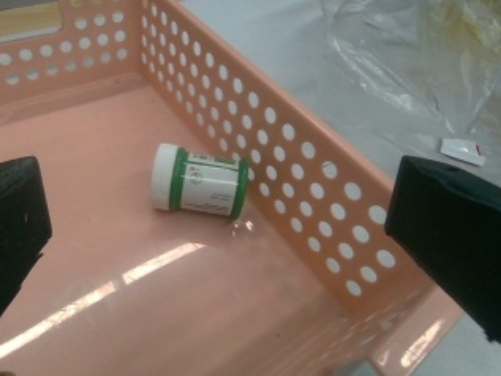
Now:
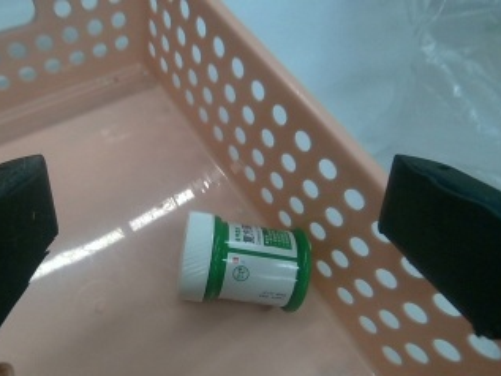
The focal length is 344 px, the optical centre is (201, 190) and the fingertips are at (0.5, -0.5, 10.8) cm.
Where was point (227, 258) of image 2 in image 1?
[185, 173]
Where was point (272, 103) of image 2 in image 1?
[233, 78]
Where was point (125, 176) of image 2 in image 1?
[118, 141]
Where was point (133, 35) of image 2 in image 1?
[130, 49]
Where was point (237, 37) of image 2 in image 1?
[209, 38]
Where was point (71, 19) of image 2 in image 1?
[86, 32]
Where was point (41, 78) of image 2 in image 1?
[61, 74]
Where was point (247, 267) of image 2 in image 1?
[200, 173]
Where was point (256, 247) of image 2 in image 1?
[208, 162]
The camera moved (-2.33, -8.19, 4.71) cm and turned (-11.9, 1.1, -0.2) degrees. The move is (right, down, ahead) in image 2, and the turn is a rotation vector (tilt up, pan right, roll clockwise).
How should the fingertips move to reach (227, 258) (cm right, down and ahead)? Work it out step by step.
Same point in image 1: (185, 173)
Lens distortion: small
With the camera's turn undone = (185, 173) rotated by (11.9, -1.1, 0.2) degrees = (178, 99)
Disparity in y = 99 - 258 = -159 px
Pixels from centre = 99 - 190 = -91 px
Depth = (focal length * move down - pixels from centre * move ahead) / disparity = (344 * (-8.19) - (-91) * 4.71) / (-159) = (-2817.36 - (-428.61)) / (-159) = -2388.75 / (-159) = 15.0 cm
Right of the camera = (x - centre x) * depth / focal length = (227 - 201) * 15.0 / 344 = 1.1 cm
Down from the camera = (y - centre y) * depth / focal length = (258 - 190) * 15.0 / 344 = 3.0 cm
Offset = (right, down, depth) - fingertips = (1.1, 3.0, 15.0) - (0.5, -0.5, 10.8) = (0.6, 3.5, 4.2) cm
Would the fingertips close on that exact spot? no
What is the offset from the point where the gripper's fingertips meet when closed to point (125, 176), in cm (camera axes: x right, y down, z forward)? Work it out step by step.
Same point in image 1: (118, 141)
Lens distortion: small
With the camera's turn undone = (118, 141) rotated by (11.9, -1.1, 0.2) degrees = (107, 64)
Disparity in y = 64 - 176 = -112 px
Pixels from centre = 64 - 190 = -126 px
Depth = (focal length * move down - pixels from centre * move ahead) / disparity = (344 * (-8.19) - (-126) * 4.71) / (-112) = (-2817.36 - (-593.46)) / (-112) = -2223.9 / (-112) = 19.9 cm
Right of the camera = (x - centre x) * depth / focal length = (125 - 201) * 19.9 / 344 = -4.4 cm
Down from the camera = (y - centre y) * depth / focal length = (176 - 190) * 19.9 / 344 = -0.8 cm
Offset = (right, down, depth) - fingertips = (-4.4, -0.8, 19.9) - (0.5, -0.5, 10.8) = (-4.9, -0.3, 9.1) cm
Would the fingertips close on that exact spot? no
